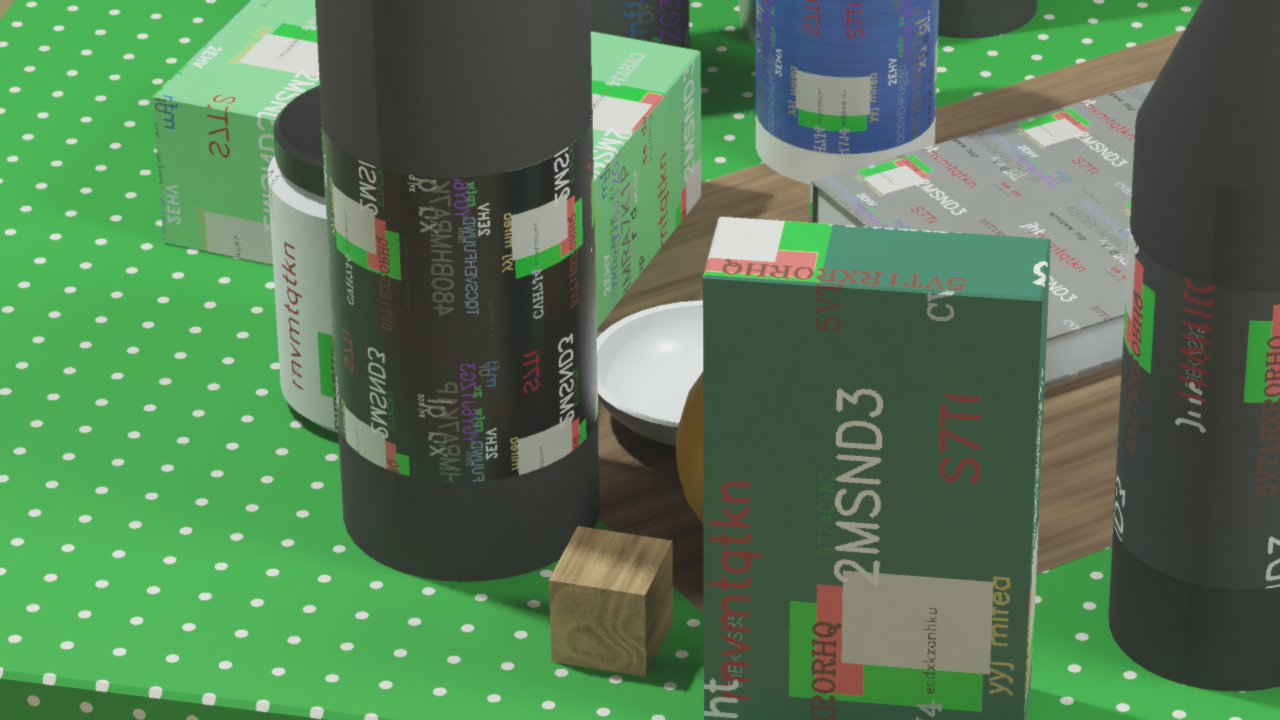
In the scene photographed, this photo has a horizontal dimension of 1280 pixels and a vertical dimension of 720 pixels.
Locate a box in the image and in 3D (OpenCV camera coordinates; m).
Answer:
(871,471), at (0.070, 0.034, 1.361)

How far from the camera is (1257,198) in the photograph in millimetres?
1340

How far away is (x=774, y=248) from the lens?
134.6cm

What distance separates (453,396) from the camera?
4.770ft

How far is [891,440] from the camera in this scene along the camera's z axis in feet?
4.44

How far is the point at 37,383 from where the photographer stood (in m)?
1.60

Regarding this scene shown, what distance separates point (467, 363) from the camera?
1447 mm

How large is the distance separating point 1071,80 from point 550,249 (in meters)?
0.41

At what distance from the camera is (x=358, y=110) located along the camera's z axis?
1.41 metres

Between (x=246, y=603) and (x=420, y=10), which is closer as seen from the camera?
(x=420, y=10)

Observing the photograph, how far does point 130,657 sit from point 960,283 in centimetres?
31.6

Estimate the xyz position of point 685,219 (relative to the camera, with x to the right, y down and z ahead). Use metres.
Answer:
(0.017, -0.053, 1.696)

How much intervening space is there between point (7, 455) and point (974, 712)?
14.61 inches

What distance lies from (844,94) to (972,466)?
36.5 centimetres

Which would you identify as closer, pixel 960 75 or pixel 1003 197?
pixel 1003 197

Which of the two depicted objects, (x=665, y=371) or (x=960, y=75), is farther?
(x=960, y=75)

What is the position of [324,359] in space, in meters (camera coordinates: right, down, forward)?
(-0.109, 0.000, 1.549)

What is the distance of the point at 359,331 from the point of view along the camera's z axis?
4.784 feet
